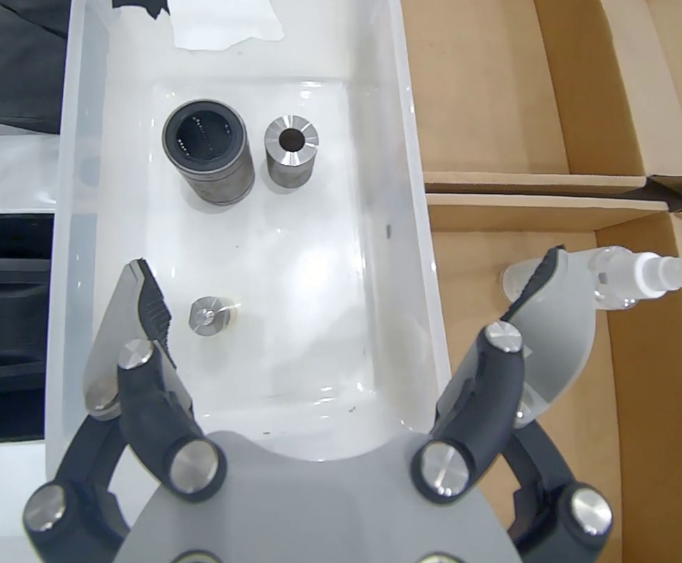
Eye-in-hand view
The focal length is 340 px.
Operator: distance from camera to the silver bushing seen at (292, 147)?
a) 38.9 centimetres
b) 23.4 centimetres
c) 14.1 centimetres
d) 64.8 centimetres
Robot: b
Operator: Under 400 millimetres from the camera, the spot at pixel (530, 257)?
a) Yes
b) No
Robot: a
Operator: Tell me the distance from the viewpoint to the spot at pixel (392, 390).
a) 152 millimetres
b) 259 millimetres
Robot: b
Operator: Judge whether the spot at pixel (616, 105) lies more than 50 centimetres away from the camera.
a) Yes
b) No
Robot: b
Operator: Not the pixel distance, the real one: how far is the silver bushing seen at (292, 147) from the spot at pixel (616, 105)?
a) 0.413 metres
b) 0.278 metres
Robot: b
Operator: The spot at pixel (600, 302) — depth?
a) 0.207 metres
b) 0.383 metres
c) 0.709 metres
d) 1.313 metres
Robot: a
